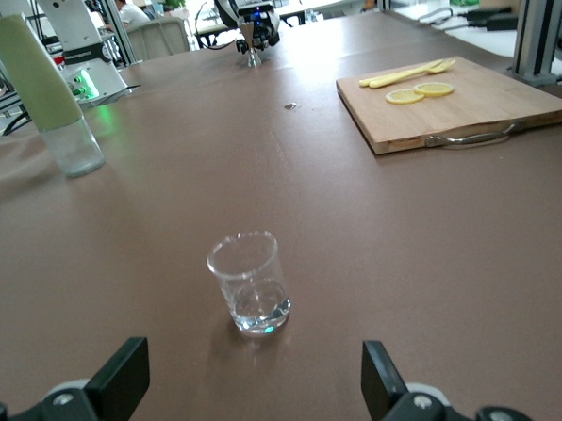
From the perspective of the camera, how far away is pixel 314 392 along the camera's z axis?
21.5 centimetres

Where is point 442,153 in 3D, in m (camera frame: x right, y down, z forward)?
(0.190, -0.067, 0.427)

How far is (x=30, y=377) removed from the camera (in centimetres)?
26.6

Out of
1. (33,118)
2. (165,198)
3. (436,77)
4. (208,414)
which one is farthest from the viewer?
(436,77)

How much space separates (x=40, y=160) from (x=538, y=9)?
0.88 metres

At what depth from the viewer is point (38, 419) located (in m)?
0.10

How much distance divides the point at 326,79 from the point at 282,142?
0.33 metres

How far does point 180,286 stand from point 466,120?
386 mm

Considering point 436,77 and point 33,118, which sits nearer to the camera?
point 33,118

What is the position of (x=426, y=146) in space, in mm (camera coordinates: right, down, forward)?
(177, -78, 442)

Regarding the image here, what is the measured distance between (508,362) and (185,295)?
236mm

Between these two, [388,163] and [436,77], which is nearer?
[388,163]

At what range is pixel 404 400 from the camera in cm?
10.5

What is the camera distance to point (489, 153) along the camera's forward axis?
0.40 m

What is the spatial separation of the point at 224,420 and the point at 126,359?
113 mm

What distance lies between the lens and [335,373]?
223mm

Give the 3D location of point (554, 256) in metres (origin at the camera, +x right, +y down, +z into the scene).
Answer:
(0.202, 0.034, 0.265)

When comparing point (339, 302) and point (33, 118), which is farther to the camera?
point (33, 118)

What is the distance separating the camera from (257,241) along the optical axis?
0.27 m

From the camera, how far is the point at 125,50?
66.36 inches

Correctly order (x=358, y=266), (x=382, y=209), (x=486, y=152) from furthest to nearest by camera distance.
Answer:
(x=486, y=152) → (x=382, y=209) → (x=358, y=266)

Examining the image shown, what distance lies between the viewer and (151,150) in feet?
2.08

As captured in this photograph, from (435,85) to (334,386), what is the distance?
50.4 centimetres
